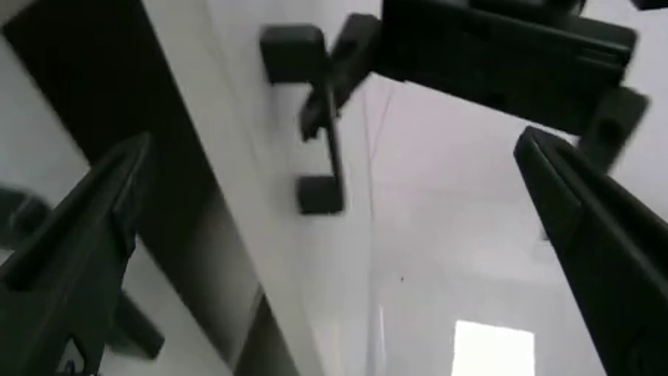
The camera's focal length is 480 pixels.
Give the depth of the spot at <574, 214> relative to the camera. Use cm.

10.5

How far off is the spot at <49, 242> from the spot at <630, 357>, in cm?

10.7

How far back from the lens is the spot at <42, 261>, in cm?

8.3

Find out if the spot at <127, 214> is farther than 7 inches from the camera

No

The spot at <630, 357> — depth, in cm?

9.0

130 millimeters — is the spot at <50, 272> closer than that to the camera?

Yes

